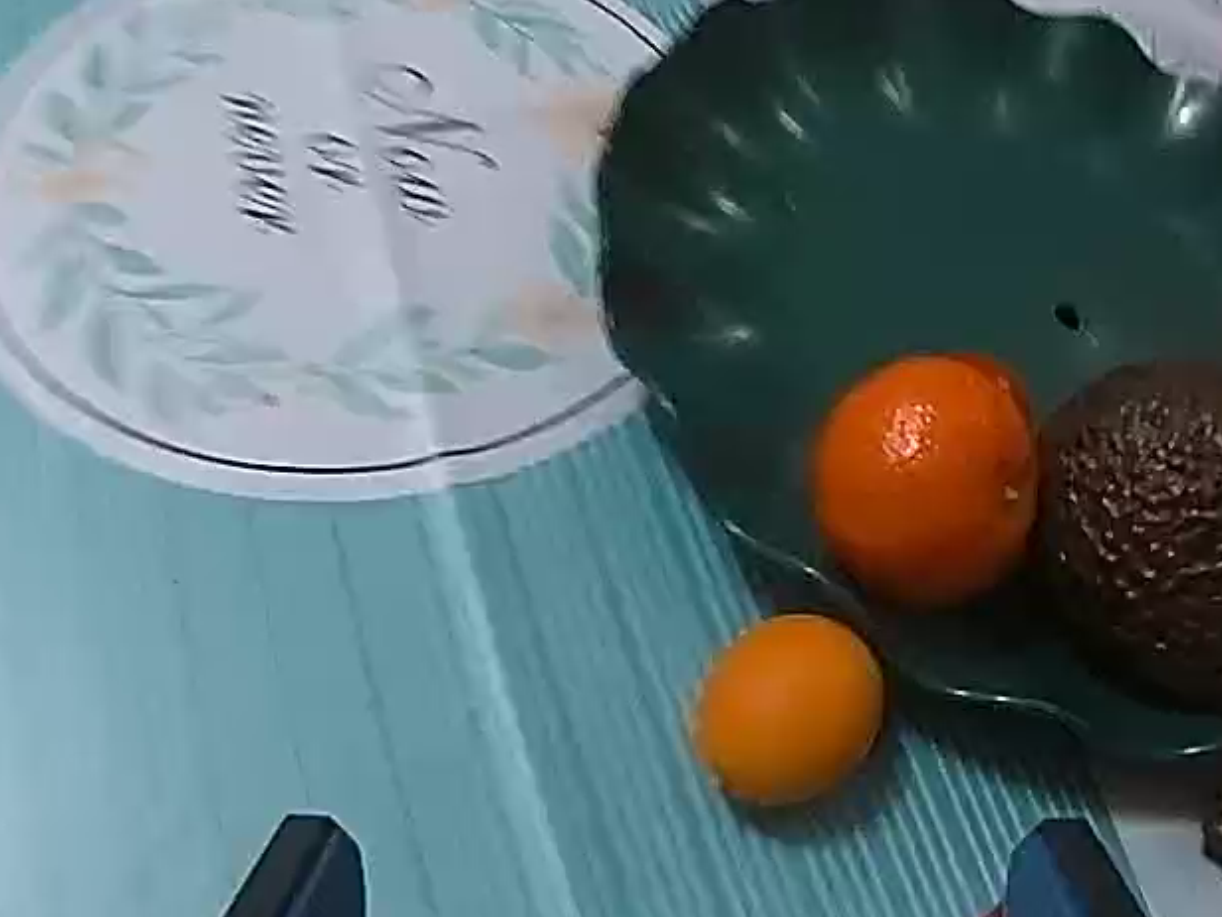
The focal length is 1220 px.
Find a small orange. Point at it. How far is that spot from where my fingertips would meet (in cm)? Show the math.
Where the fingertips would meet: at (668, 852), depth: about 13.1 cm
Small orange: at (925, 463), depth: about 21.1 cm
Forward = object depth - fingertip depth = 21.1 - 13.1 = 8.0 cm
Right of the fingertips: about 4.5 cm
Down from the fingertips: about -4.7 cm
Total distance = sqrt(forward^2 + right^2 + down^2) = sqrt(8.0^2 + 4.5^2 + (-4.7)^2) = 10.3 cm
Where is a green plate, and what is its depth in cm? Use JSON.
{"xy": [848, 175], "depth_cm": 31.1}
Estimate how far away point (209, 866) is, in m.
0.200
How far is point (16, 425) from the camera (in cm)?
23.3
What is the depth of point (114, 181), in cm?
27.0
